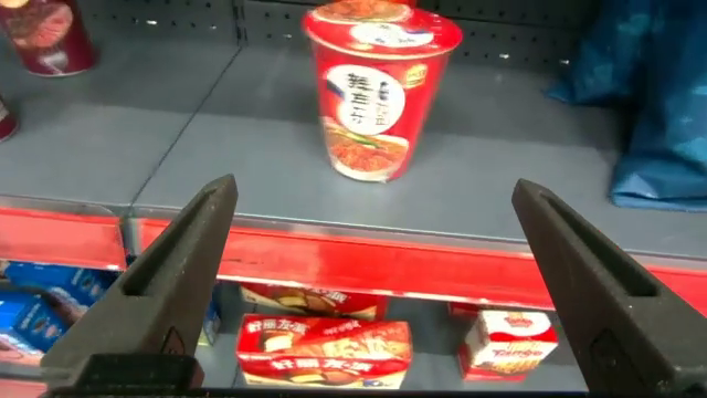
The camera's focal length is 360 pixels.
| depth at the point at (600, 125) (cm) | 38 |
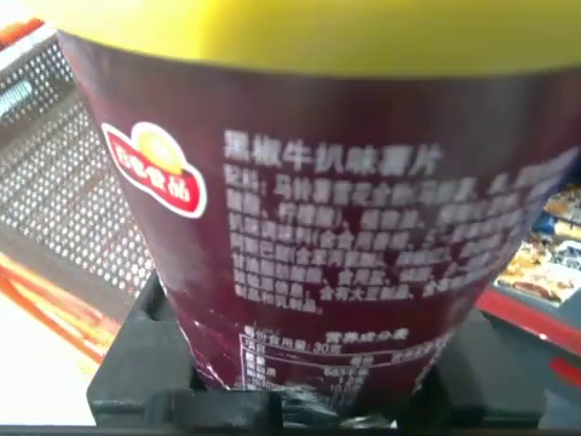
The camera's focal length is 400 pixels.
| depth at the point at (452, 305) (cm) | 5 |
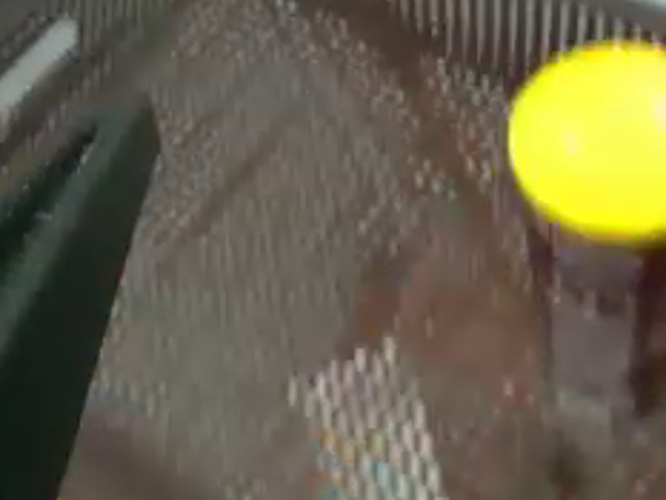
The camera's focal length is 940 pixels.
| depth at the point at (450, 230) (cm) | 53 |
